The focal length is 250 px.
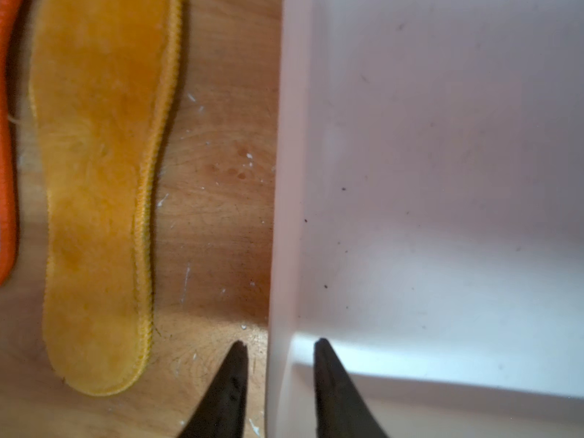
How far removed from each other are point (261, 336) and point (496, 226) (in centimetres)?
12.4

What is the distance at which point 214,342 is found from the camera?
0.436ft

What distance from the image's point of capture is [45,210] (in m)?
0.130

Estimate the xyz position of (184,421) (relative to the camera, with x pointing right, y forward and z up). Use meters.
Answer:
(-0.061, 0.136, -0.105)

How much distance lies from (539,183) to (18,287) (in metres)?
0.275

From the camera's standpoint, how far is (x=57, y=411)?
14.0 centimetres

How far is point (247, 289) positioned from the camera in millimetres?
130

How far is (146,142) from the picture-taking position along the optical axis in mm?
123

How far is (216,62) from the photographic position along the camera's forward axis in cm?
12.2

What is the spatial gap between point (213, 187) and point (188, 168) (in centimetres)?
1.6

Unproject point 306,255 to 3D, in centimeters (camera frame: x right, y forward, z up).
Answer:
(0.7, 12.3, -1.7)

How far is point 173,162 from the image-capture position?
0.413ft

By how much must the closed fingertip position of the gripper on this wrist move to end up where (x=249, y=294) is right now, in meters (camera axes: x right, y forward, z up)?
(-0.019, 0.034, 0.011)

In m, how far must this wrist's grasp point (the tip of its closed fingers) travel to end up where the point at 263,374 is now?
0.047

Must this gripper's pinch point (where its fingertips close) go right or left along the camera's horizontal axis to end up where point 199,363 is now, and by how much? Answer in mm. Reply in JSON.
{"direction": "left", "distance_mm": 47}

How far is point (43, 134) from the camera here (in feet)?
0.415

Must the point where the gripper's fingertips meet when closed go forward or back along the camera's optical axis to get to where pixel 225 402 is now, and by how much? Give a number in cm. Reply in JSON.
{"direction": "back", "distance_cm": 3.0}

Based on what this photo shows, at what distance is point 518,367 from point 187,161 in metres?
0.184

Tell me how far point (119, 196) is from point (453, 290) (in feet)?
0.569

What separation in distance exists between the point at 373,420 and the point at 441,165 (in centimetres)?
10.0

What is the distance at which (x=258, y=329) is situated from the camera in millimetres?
131

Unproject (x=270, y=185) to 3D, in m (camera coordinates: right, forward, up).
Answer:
(-0.011, 0.125, 0.016)
